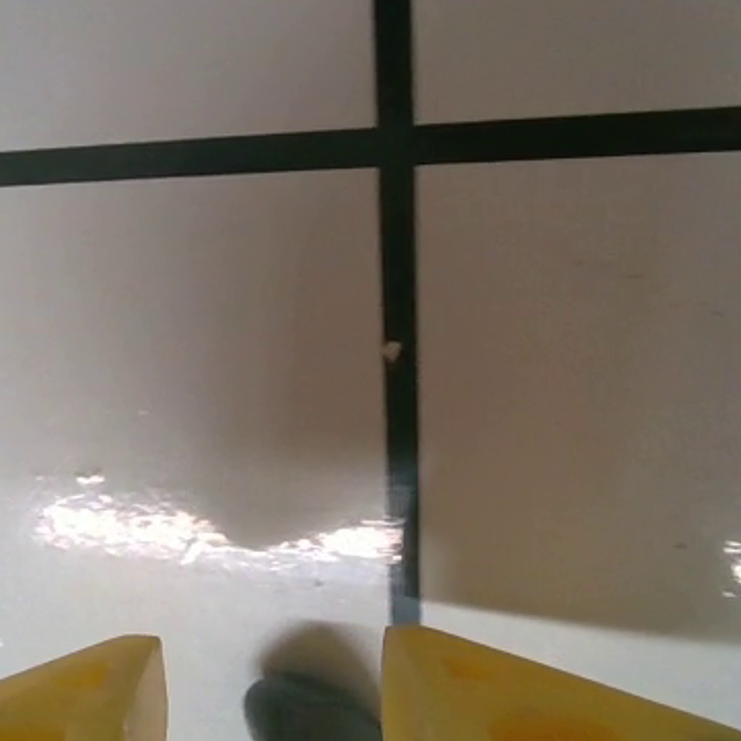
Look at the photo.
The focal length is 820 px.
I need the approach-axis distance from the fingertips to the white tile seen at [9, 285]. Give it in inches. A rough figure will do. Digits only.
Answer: 1
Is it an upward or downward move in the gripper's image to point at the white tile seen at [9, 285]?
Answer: up
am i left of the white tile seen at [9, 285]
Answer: no
